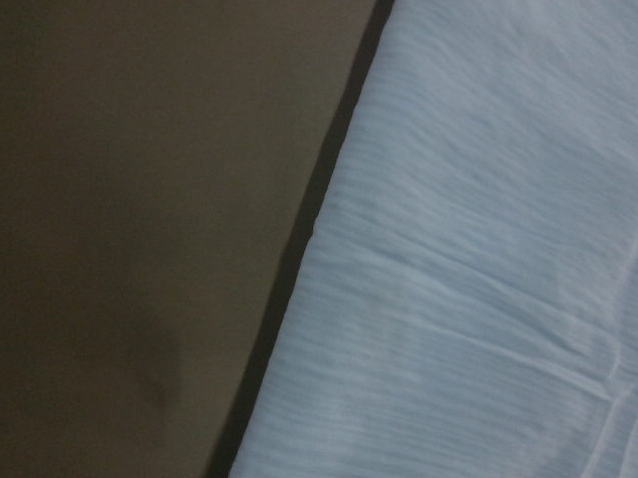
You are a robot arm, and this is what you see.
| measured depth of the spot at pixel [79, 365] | 161 mm |
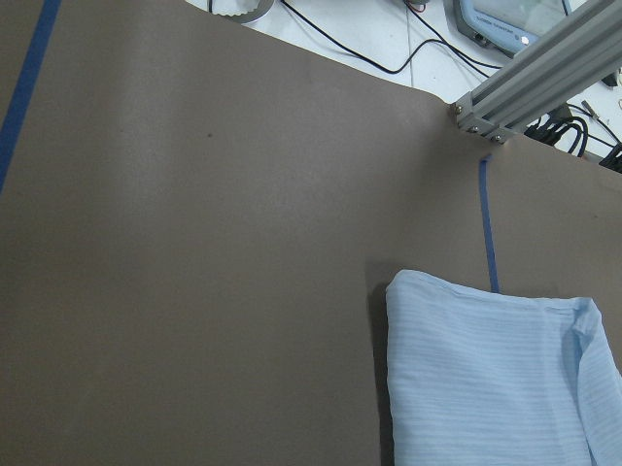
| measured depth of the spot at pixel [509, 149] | 499 mm |
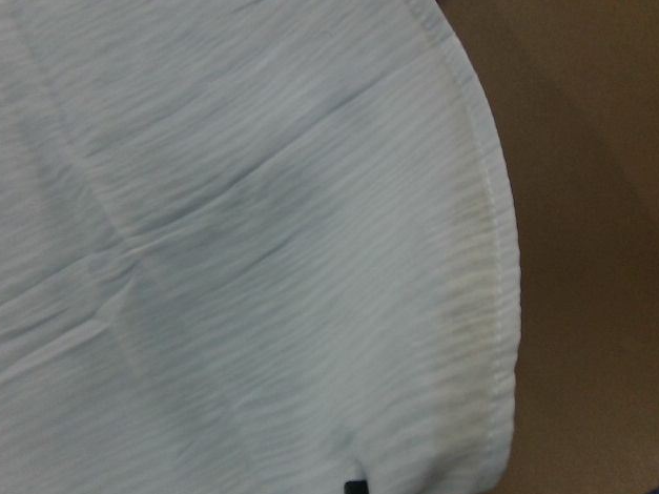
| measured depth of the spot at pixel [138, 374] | 205 mm |
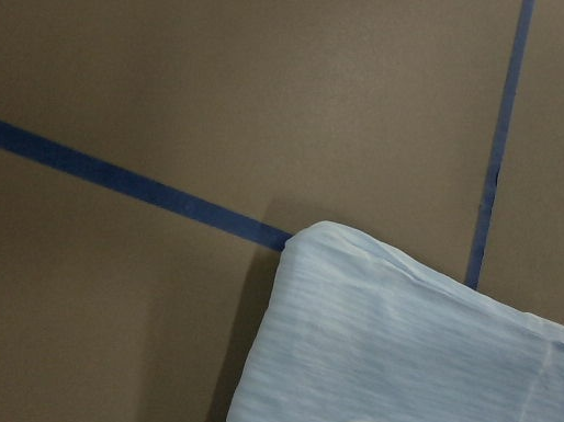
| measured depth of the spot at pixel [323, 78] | 261 mm |
